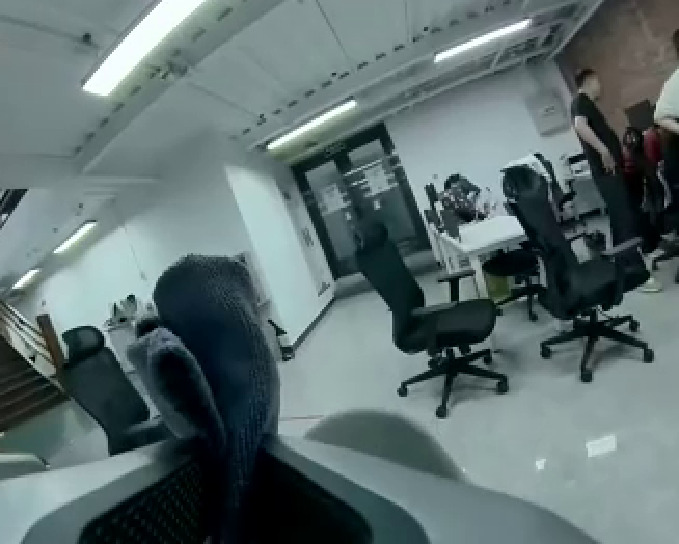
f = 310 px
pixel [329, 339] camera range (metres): 3.64
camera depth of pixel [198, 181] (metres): 3.41
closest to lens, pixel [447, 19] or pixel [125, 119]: pixel [125, 119]
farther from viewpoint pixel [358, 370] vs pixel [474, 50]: pixel [474, 50]
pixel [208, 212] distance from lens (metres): 3.45
